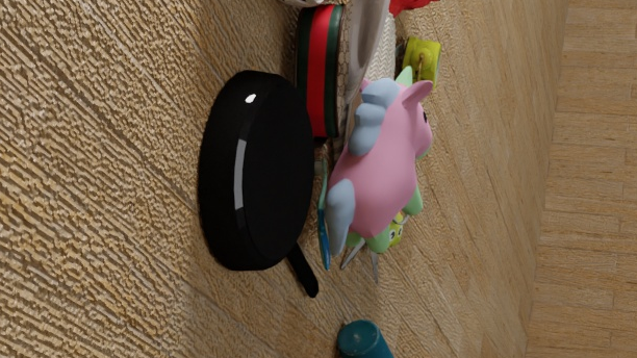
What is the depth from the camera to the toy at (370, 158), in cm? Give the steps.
Opposite edges: (377, 79), (350, 260)
Real size across the view ~ 21.6 cm
Apparent size = sqrt((377 - 350)**2 + (260 - 79)**2) = 183 px
Focal length ~ 960 px
Distance = focal length * real size / apparent size = 960 * 21.6 / 183 = 113.3 cm
